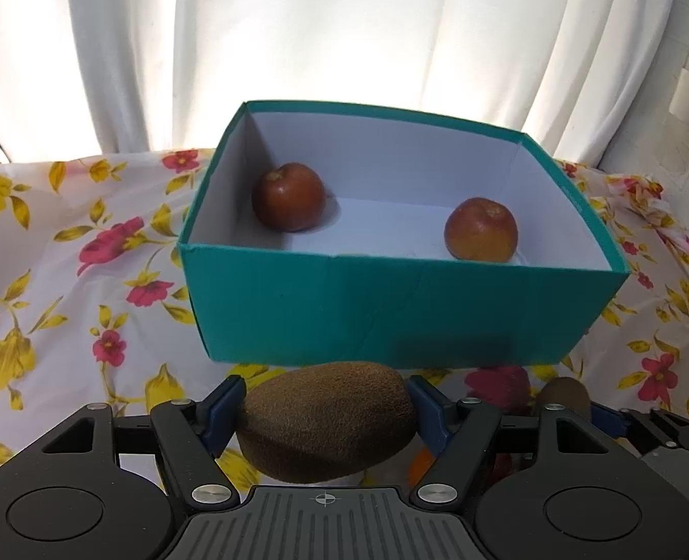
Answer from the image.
Quick one: depth of the spot at pixel (577, 175)?
=> about 541 mm
From where this photo was taken, how far away is the spot at pixel (139, 259)?
=> about 313 mm
Please report the distance between the lens and the spot at pixel (186, 36).
=> about 317 mm
Quick sanity check: the spot at pixel (125, 330) more than 200 mm out from the camera? Answer yes or no.
=> yes
So how far is the spot at pixel (515, 260) from the spot at pixel (227, 187)?
=> about 283 mm
